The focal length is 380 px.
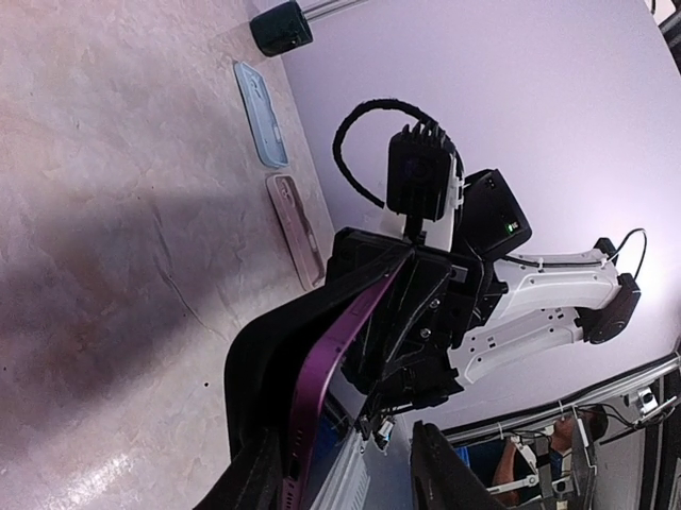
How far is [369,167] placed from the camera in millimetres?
749

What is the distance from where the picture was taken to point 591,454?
539 mm

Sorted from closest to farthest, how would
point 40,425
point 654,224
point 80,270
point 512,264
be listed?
point 40,425 < point 80,270 < point 512,264 < point 654,224

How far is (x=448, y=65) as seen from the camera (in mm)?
702

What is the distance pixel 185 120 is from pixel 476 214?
0.27 m

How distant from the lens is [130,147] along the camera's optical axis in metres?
0.22

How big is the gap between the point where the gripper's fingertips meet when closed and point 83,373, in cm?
13.2

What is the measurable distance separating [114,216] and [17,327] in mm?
95

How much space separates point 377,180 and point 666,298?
71.9 cm

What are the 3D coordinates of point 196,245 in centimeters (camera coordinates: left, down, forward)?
(10.9, -0.7, 26.8)

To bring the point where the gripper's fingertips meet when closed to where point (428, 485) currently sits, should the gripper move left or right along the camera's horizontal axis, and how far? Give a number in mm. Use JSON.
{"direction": "right", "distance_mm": 19}

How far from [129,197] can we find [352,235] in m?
0.15

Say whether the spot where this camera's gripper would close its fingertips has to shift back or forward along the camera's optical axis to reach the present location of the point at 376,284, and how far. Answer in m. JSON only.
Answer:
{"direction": "forward", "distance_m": 0.045}

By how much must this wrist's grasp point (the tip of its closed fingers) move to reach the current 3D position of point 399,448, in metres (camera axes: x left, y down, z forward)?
(-0.113, 0.330, 0.573)

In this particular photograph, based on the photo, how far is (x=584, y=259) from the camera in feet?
1.33

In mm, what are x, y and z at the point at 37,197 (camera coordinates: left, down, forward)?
(148, -29, 139)

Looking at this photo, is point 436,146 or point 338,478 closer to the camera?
point 436,146

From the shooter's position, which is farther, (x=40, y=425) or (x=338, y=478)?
(x=338, y=478)

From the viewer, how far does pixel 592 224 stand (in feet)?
2.16

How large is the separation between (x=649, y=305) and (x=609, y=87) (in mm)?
490

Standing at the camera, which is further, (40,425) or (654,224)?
(654,224)

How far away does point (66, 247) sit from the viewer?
0.15 metres

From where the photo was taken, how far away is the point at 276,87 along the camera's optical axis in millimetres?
600

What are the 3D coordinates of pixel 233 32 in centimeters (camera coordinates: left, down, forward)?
(15.8, -32.6, 46.7)

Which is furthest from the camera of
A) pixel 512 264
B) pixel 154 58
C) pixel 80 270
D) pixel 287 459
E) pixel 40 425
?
pixel 512 264

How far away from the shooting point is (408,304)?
19.5cm

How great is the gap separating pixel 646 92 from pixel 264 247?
87.7cm
